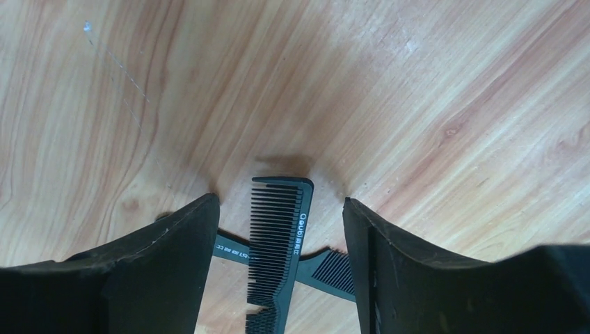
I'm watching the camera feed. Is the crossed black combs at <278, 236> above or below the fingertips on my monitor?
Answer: below
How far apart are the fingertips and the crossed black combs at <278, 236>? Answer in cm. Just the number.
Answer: 2.5
